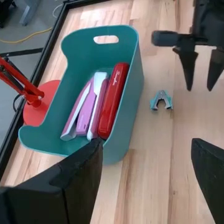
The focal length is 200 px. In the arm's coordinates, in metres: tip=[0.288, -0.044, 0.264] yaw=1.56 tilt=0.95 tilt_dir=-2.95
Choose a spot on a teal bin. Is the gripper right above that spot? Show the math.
Teal bin: at (130, 74)
Going straight down, the gripper lands at: (181, 212)
Offset right in the image ≈ -0.051 m
Offset up in the image ≈ 0.199 m
Image right, in the arm's axes = (cos(yaw), sin(yaw)) = (cos(1.56), sin(1.56)) = (0.011, 1.000)
Image up, in the arm's axes = (-sin(yaw), cos(yaw)) = (-1.000, 0.011)
Move = offset right × image right + offset up × image up = -0.051 × (0.011, 1.000) + 0.199 × (-1.000, 0.011) = (-0.200, -0.049) m
New position = tip + move = (0.288, -0.044) + (-0.200, -0.049) = (0.088, -0.093) m
Length of the move = √((-0.200)² + (-0.049)²) = 0.206 m
Lined up (within 0.02 m)? 0.206 ≥ 0.02, so no
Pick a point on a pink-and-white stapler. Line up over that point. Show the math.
Pink-and-white stapler: at (85, 106)
Going straight down, the gripper lands at: (181, 212)
Offset right in the image ≈ -0.175 m
Offset up in the image ≈ 0.209 m
Image right, in the arm's axes = (cos(yaw), sin(yaw)) = (cos(1.56), sin(1.56)) = (0.011, 1.000)
Image up, in the arm's axes = (-sin(yaw), cos(yaw)) = (-1.000, 0.011)
Move = offset right × image right + offset up × image up = -0.175 × (0.011, 1.000) + 0.209 × (-1.000, 0.011) = (-0.211, -0.173) m
New position = tip + move = (0.288, -0.044) + (-0.211, -0.173) = (0.077, -0.217) m
Length of the move = √((-0.211)² + (-0.173)²) = 0.273 m
Lined up before moving (within 0.02 m)? 0.273 ≥ 0.02, so no
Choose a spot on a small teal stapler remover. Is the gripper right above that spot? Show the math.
Small teal stapler remover: at (162, 95)
Going straight down, the gripper lands at: (181, 212)
Offset right in the image ≈ -0.008 m
Offset up in the image ≈ 0.220 m
Image right, in the arm's axes = (cos(yaw), sin(yaw)) = (cos(1.56), sin(1.56)) = (0.011, 1.000)
Image up, in the arm's axes = (-sin(yaw), cos(yaw)) = (-1.000, 0.011)
Move = offset right × image right + offset up × image up = -0.008 × (0.011, 1.000) + 0.220 × (-1.000, 0.011) = (-0.220, -0.006) m
New position = tip + move = (0.288, -0.044) + (-0.220, -0.006) = (0.068, -0.050) m
Length of the move = √((-0.220)² + (-0.006)²) = 0.220 m
Lined up (within 0.02 m)? 0.220 ≥ 0.02, so no
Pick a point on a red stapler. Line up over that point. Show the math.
Red stapler: at (110, 99)
Going straight down, the gripper lands at: (181, 212)
Offset right in the image ≈ -0.109 m
Offset up in the image ≈ 0.203 m
Image right, in the arm's axes = (cos(yaw), sin(yaw)) = (cos(1.56), sin(1.56)) = (0.011, 1.000)
Image up, in the arm's axes = (-sin(yaw), cos(yaw)) = (-1.000, 0.011)
Move = offset right × image right + offset up × image up = -0.109 × (0.011, 1.000) + 0.203 × (-1.000, 0.011) = (-0.204, -0.107) m
New position = tip + move = (0.288, -0.044) + (-0.204, -0.107) = (0.084, -0.151) m
Length of the move = √((-0.204)² + (-0.107)²) = 0.230 m
Lined up before moving (within 0.02 m)? 0.230 ≥ 0.02, so no
